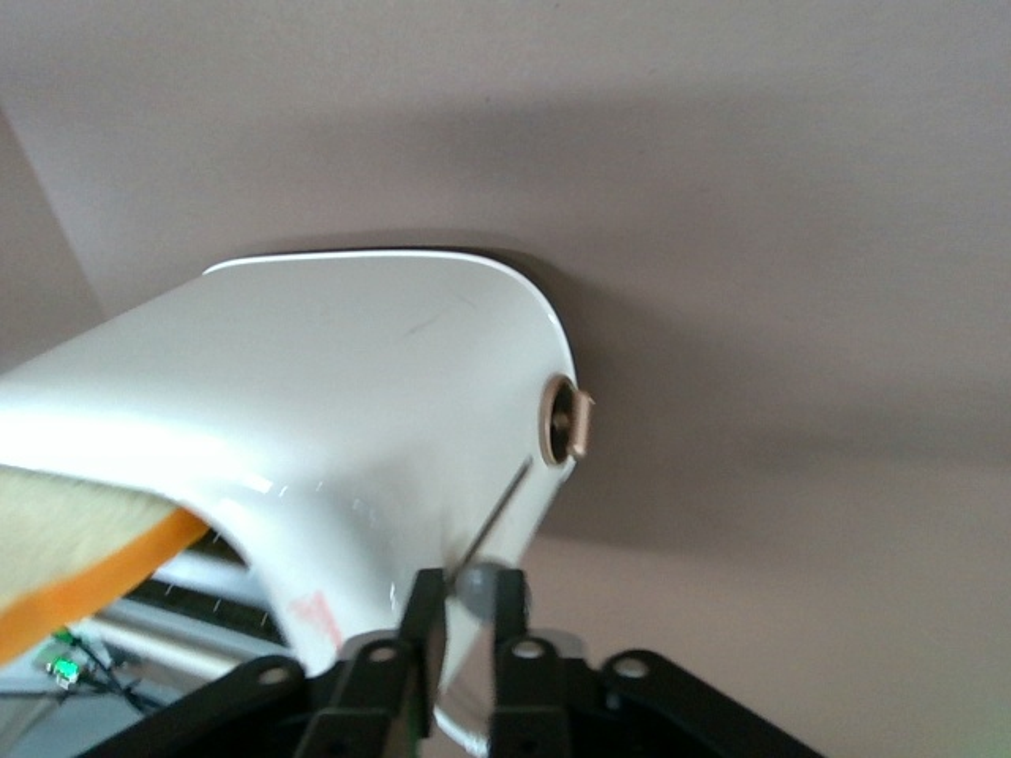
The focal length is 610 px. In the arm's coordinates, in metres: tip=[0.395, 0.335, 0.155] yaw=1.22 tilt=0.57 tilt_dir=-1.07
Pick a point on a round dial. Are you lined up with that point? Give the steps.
Round dial: pixel (564, 428)
Where the gripper would land: (622, 334)
Gap right in the picture ≈ -0.011 m
Gap up in the picture ≈ -0.024 m
Picture right, in the arm's axes = (cos(yaw), sin(yaw)) = (cos(1.22), sin(1.22)) = (0.344, 0.939)
Picture up, in the arm's axes = (-sin(yaw), cos(yaw)) = (-0.939, 0.344)
Move = gap right · picture right + gap up · picture up = -0.011 · (0.344, 0.939) + (-0.024) · (-0.939, 0.344) = (0.019, -0.019) m
New position = tip + move = (0.395, 0.335) + (0.019, -0.019) = (0.414, 0.316) m
Distance to move = √(0.019² + (-0.019)²) = 0.027 m
Lined up (within 0.02 m)? 0.027 ≥ 0.02, so no
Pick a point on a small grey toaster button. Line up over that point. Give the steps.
Small grey toaster button: pixel (482, 580)
Where the gripper would land: (622, 334)
Gap right in the picture ≈ -0.004 m
Gap up in the picture ≈ -0.012 m
Picture right, in the arm's axes = (cos(yaw), sin(yaw)) = (cos(1.22), sin(1.22)) = (0.344, 0.939)
Picture up, in the arm's axes = (-sin(yaw), cos(yaw)) = (-0.939, 0.344)
Move = gap right · picture right + gap up · picture up = -0.004 · (0.344, 0.939) + (-0.012) · (-0.939, 0.344) = (0.010, -0.008) m
New position = tip + move = (0.395, 0.335) + (0.010, -0.008) = (0.405, 0.327) m
Distance to move = √(0.010² + (-0.008)²) = 0.013 m
Lined up already (within 0.02 m)? 0.013 < 0.02, so yes
